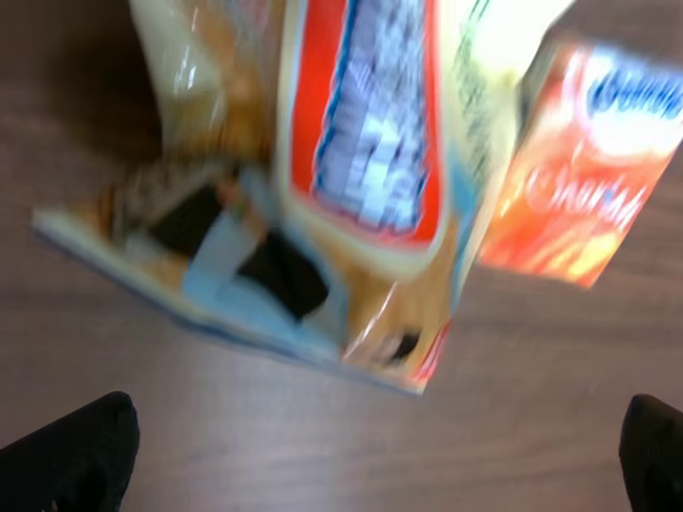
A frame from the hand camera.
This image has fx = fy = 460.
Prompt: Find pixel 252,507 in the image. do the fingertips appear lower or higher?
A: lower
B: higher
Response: B

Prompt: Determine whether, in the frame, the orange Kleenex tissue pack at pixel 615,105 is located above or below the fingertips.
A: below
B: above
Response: B

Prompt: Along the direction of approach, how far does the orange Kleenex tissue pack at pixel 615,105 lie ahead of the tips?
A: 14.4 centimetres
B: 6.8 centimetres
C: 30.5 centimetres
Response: B

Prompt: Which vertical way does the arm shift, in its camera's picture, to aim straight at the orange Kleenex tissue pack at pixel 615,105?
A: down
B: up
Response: B

